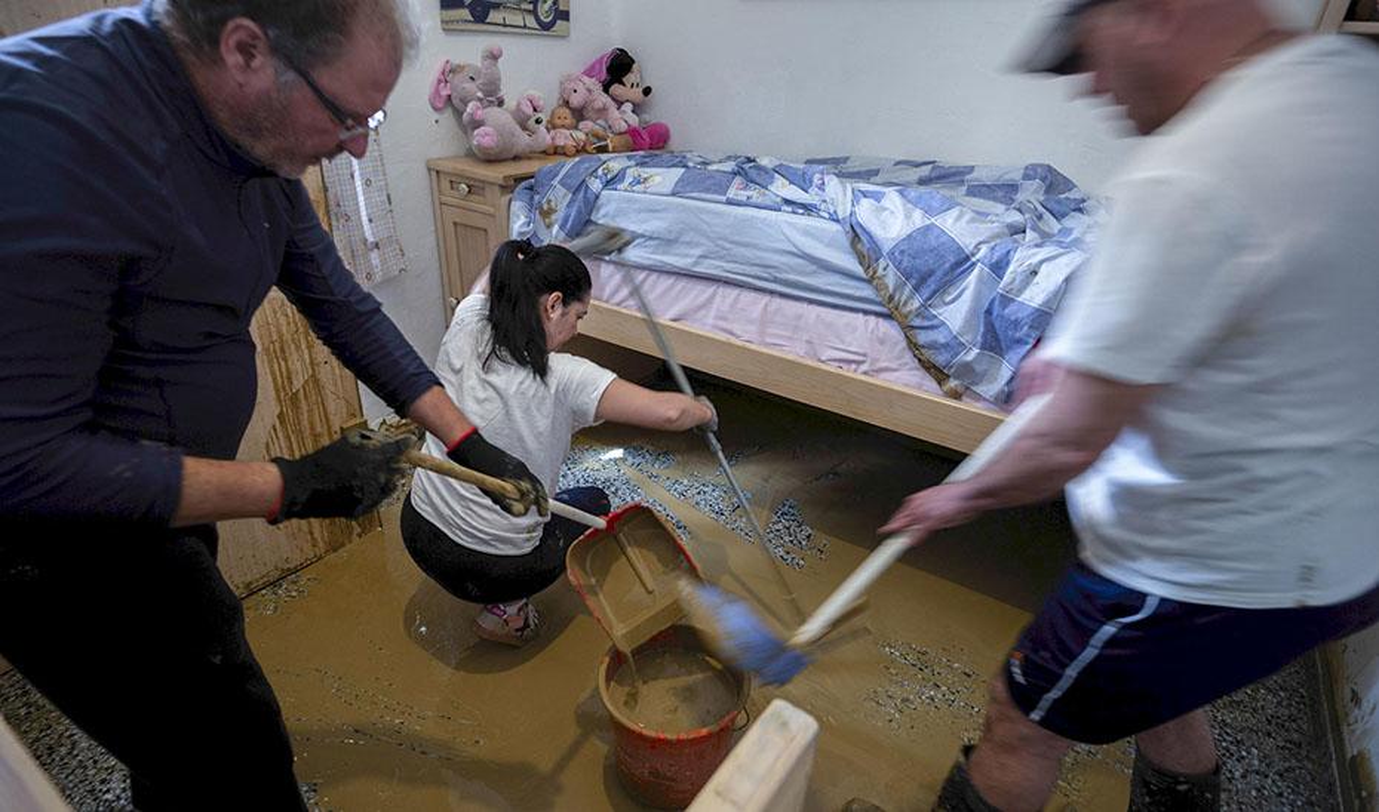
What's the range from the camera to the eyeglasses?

1089 mm

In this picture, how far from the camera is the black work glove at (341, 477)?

1169 mm

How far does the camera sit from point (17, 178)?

938 mm

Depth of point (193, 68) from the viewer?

1062 mm

